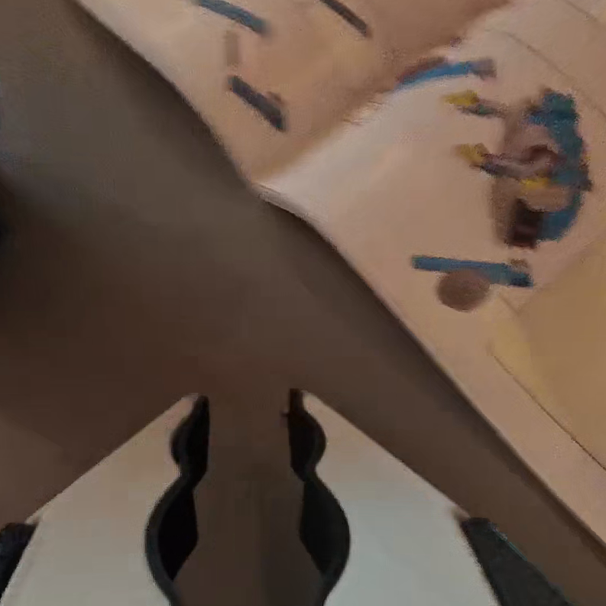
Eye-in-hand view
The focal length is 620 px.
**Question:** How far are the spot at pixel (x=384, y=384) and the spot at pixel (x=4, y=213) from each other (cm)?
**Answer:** The distance of the spot at pixel (x=384, y=384) from the spot at pixel (x=4, y=213) is about 13.1 cm.

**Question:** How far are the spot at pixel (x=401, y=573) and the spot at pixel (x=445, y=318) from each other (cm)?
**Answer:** The distance of the spot at pixel (x=401, y=573) from the spot at pixel (x=445, y=318) is about 10.7 cm.

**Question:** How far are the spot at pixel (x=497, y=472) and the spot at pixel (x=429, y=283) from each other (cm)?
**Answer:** The distance of the spot at pixel (x=497, y=472) from the spot at pixel (x=429, y=283) is about 5.6 cm.

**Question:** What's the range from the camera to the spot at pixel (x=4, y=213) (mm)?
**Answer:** Looking through the camera, the spot at pixel (x=4, y=213) is about 203 mm away.

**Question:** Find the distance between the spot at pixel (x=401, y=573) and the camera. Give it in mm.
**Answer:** The spot at pixel (x=401, y=573) sits 79 mm from the camera.

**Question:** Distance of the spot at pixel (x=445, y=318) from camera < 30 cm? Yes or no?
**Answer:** Yes

